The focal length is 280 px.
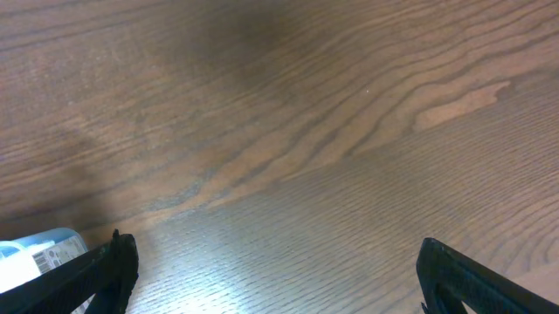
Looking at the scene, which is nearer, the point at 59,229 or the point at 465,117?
the point at 59,229

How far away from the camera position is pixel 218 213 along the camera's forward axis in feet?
0.879

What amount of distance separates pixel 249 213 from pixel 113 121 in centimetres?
15.3

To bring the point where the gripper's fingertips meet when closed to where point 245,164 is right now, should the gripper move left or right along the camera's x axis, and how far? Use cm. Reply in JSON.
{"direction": "left", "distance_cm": 3.0}

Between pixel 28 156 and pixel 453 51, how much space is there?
0.429 m

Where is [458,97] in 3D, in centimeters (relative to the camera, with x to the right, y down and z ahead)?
(19.1, -6.1, 29.6)

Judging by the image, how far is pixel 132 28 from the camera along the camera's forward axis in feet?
0.876

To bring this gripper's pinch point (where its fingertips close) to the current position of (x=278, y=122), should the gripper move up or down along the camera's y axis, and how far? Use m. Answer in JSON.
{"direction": "up", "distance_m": 0.067}

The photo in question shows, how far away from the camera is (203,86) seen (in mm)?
272

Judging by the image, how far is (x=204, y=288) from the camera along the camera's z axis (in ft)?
0.866

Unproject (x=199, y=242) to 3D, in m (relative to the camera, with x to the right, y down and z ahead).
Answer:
(-0.072, 0.081, 0.265)

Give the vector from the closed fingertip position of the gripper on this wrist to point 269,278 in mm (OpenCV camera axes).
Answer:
(-7, 83, 175)

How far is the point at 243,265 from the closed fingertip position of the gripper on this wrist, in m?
0.189

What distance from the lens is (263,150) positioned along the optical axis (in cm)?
27.4

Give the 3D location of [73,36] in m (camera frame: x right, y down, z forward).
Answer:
(-0.189, -0.111, 0.261)

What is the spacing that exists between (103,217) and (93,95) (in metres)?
0.114

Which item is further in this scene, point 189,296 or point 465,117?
point 465,117

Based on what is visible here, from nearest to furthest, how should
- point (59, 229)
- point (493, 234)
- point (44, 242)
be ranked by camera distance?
point (44, 242), point (59, 229), point (493, 234)

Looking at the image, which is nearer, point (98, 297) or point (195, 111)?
point (98, 297)

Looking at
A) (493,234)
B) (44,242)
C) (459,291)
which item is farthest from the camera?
(493,234)

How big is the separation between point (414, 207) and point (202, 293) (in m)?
0.224

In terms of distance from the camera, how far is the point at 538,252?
11.76 inches

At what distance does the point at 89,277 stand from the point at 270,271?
8.57 inches

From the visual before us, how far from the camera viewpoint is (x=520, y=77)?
304 millimetres

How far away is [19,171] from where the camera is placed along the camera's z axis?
252mm

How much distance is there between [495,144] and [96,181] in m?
0.402

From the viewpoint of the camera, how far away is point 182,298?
10.30 inches
